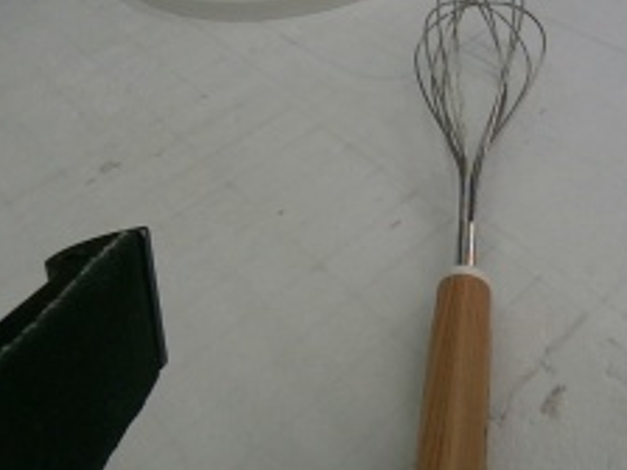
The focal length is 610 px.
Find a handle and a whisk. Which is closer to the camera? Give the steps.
Handle: at (452, 451), depth ≈ 14.9 cm
Whisk: at (480, 6), depth ≈ 31.6 cm
Depths: 14.9 < 31.6
Answer: handle
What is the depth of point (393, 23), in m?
0.313
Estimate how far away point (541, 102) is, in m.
0.261
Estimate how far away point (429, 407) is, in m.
0.160
